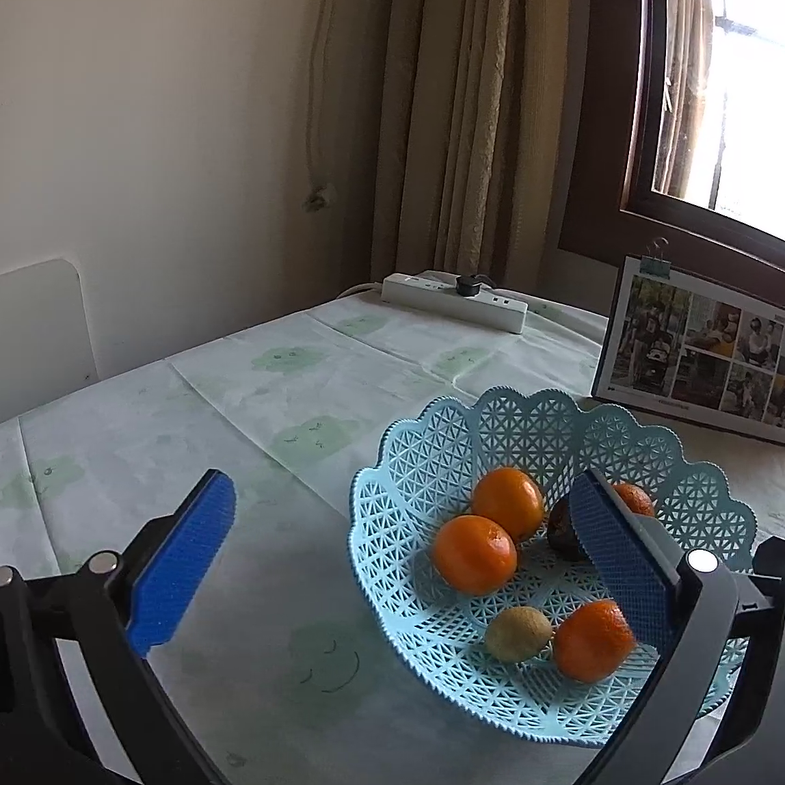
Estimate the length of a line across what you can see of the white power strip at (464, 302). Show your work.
True size ≈ 18.7 cm
Edges: (383, 282), (525, 317)
Apparent size = √((525 - 383)² + (317 - 282)²) = 146 px
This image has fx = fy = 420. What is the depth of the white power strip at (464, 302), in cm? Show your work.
Distance from the camera = focal length × true size / apparent size = 420 × 18.7 / 146 = 53.8 cm
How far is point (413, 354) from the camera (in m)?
0.412
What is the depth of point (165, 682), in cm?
11.6
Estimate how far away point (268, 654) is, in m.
0.142
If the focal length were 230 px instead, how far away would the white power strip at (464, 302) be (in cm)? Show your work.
Distance from the camera = focal length × true size / apparent size = 230 × 18.7 / 146 = 29.5 cm
